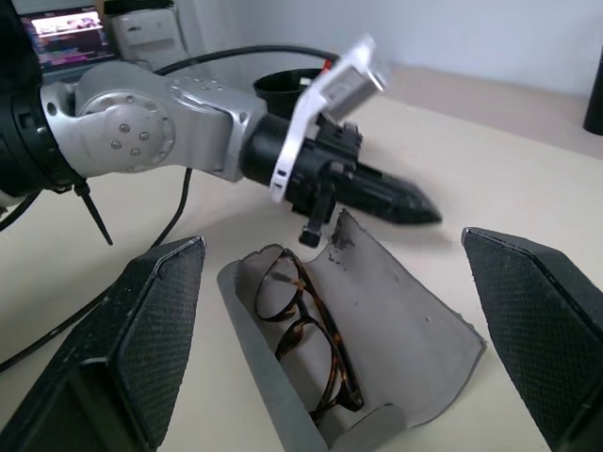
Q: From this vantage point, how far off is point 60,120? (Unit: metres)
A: 0.220
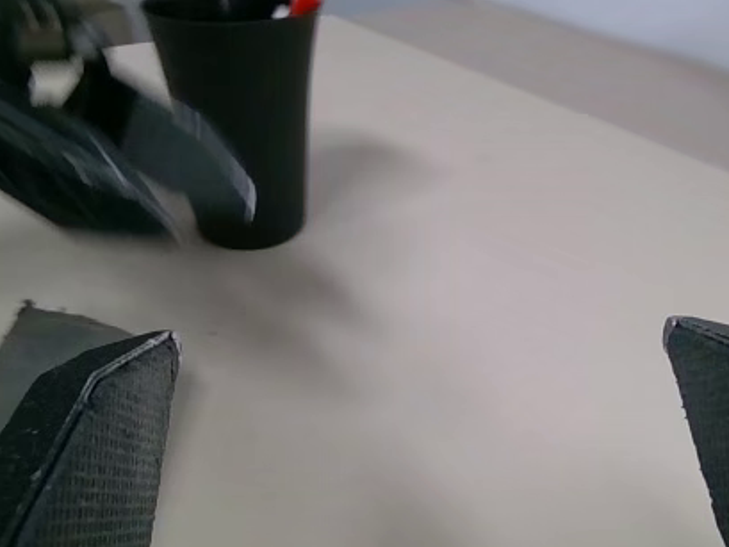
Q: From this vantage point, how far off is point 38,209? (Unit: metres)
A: 0.204
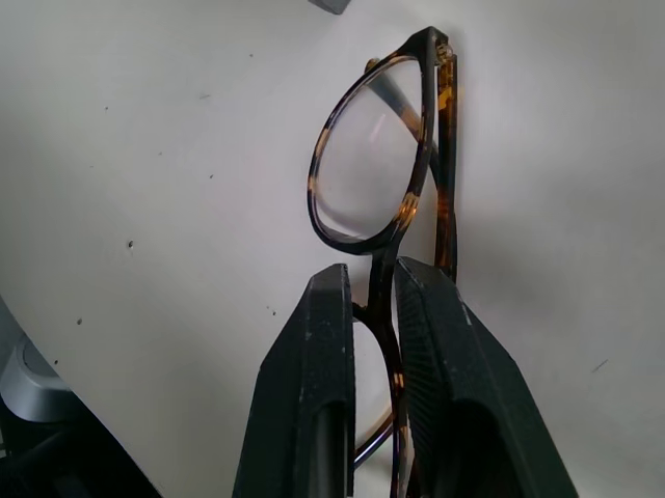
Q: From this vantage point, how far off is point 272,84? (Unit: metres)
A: 0.144
